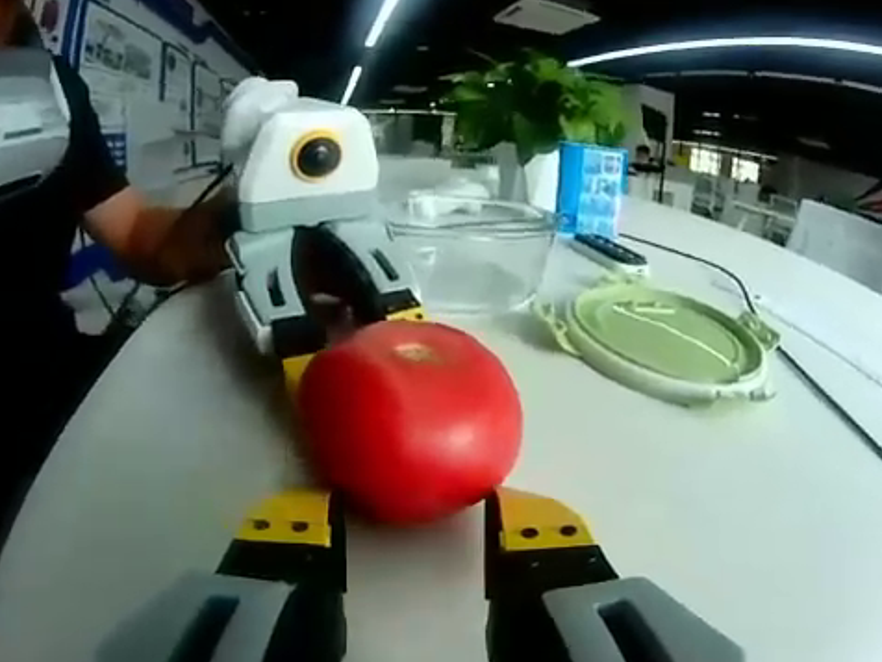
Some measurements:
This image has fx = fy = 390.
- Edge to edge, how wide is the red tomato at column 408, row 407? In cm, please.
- I'd put it at 6 centimeters.
